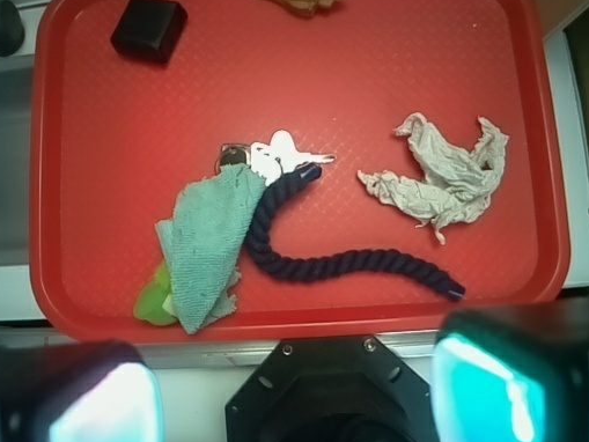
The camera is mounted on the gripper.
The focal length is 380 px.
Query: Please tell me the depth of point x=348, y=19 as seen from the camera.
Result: 31.4 centimetres
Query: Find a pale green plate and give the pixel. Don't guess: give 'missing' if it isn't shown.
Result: missing
